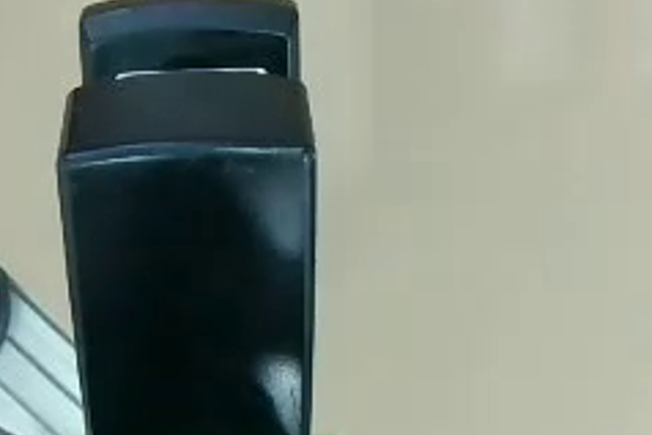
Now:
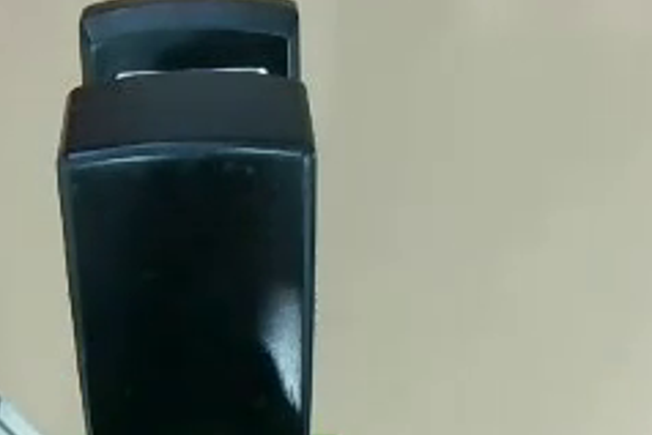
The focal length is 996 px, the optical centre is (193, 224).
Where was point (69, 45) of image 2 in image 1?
out of view
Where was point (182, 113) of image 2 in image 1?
on the gripper
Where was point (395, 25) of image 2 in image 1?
out of view
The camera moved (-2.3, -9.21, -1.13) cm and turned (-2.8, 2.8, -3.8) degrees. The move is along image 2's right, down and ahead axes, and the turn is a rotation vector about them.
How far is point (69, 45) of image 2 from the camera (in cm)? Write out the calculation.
In image 1: out of view, so can't triangulate
Depth ≈ 36.7 cm
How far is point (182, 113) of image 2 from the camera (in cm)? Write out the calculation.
In image 1: it moves with the camera, so can't triangulate
Depth ≈ 9.9 cm
